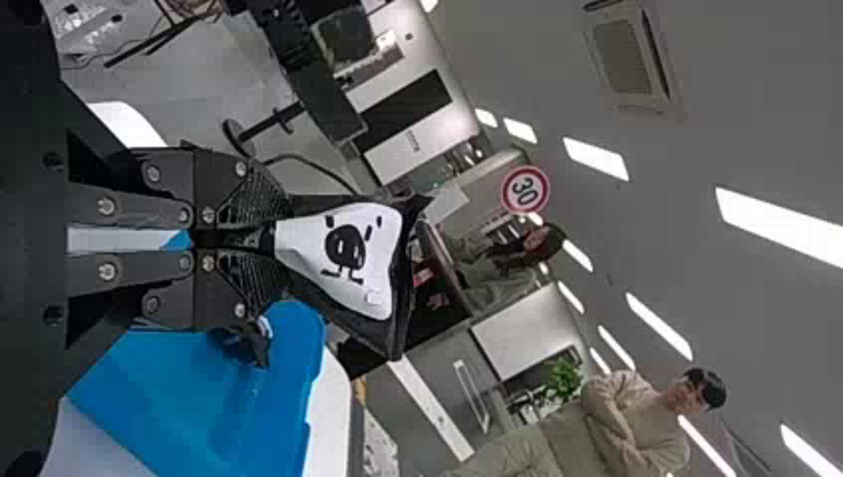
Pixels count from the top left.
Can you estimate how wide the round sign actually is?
0.43 meters
